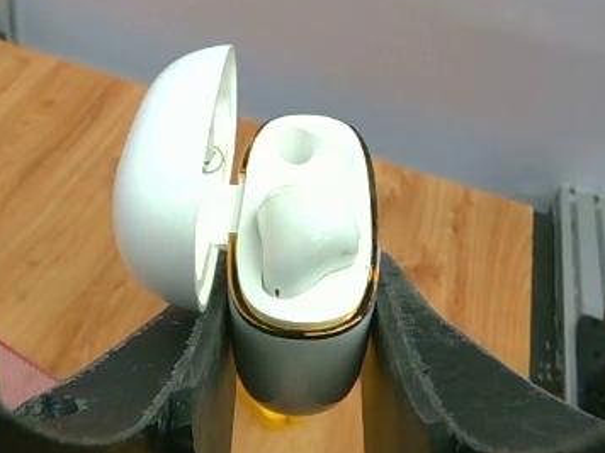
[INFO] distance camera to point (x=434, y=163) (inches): 35.6
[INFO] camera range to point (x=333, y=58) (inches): 33.3
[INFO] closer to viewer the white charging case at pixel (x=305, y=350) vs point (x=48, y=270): white charging case at pixel (x=305, y=350)
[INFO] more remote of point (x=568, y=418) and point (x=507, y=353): point (x=507, y=353)
